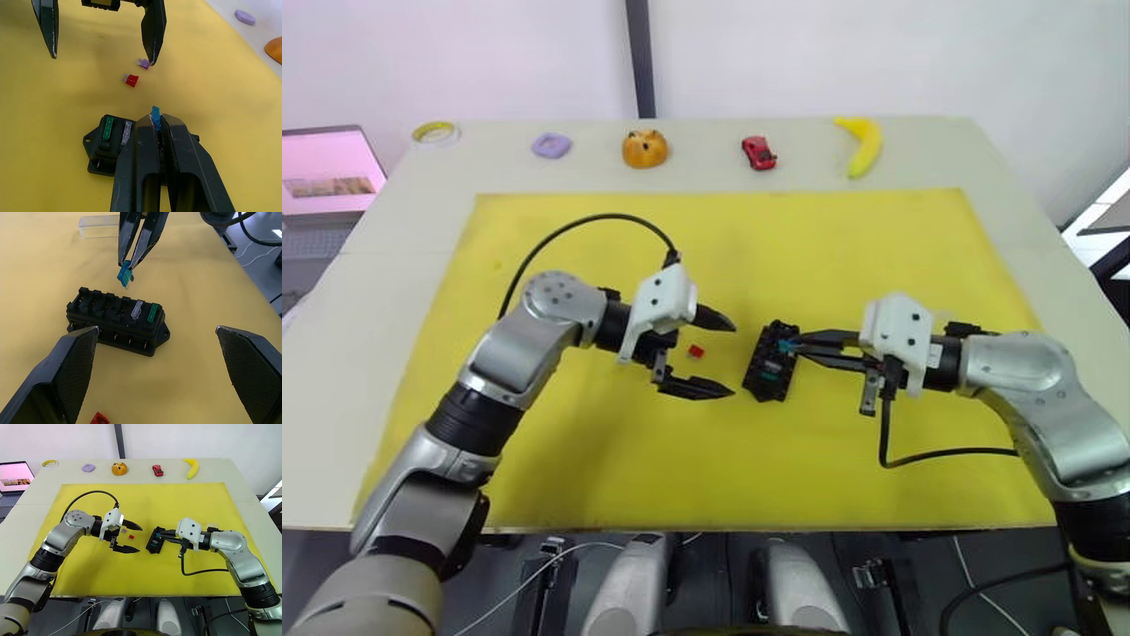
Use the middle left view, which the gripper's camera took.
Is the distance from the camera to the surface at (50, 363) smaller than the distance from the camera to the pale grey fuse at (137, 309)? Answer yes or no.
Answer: yes
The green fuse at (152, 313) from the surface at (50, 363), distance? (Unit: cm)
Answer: approximately 11.1 cm
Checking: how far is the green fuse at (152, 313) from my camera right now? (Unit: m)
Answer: approximately 0.162 m
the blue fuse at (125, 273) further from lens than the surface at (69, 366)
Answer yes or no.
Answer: yes
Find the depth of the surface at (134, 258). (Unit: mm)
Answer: approximately 154 mm
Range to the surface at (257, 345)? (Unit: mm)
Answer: approximately 70 mm
